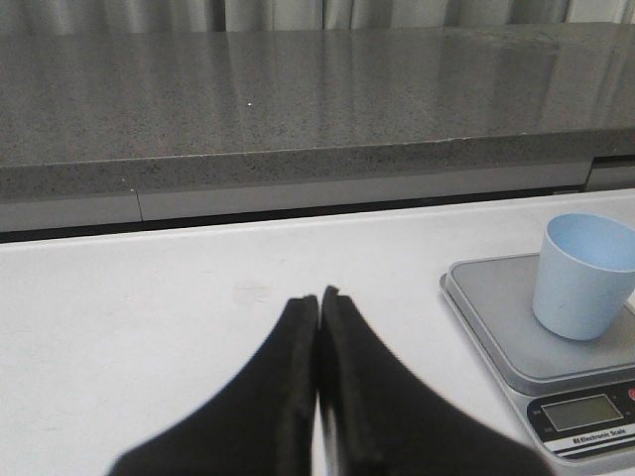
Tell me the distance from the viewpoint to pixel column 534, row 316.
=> 41.4 centimeters from the camera.
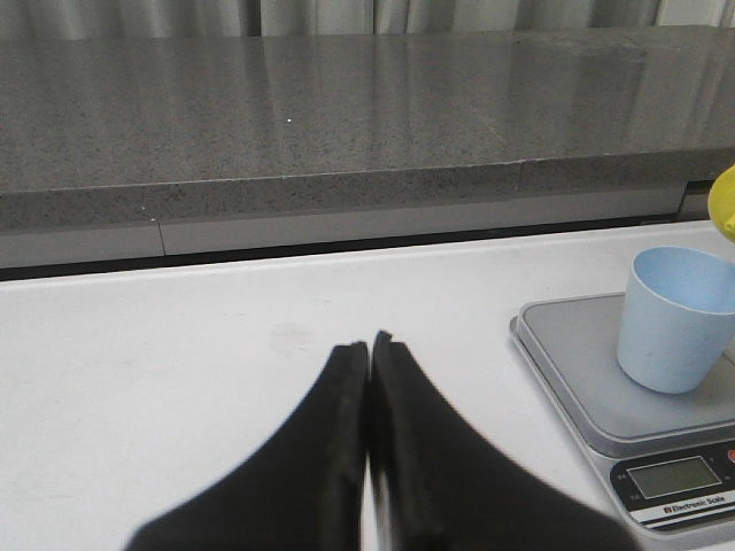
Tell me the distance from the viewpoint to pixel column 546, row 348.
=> 43.3 centimeters from the camera.
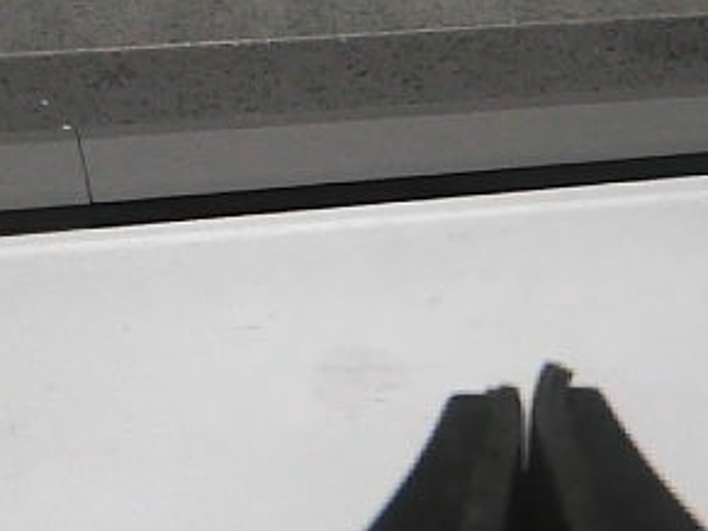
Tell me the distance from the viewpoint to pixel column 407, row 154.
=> 59.7 centimeters from the camera.
